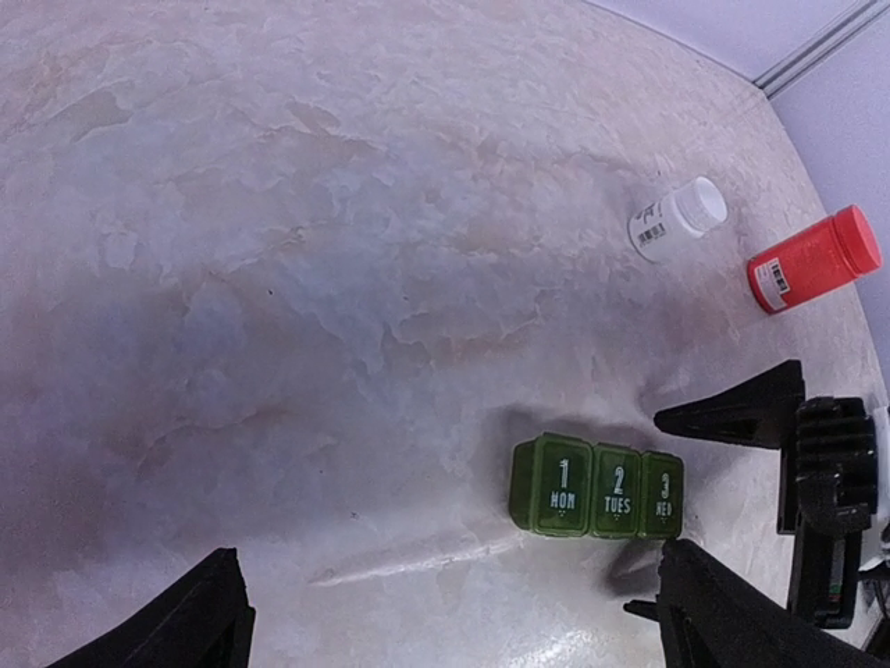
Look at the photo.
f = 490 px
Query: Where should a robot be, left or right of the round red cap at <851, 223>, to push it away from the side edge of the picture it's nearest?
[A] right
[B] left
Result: A
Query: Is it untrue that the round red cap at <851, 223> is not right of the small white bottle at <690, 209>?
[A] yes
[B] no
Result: A
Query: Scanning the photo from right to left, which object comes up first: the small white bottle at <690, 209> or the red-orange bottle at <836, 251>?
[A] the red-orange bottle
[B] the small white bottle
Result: A
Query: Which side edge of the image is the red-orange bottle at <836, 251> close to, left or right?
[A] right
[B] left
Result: A
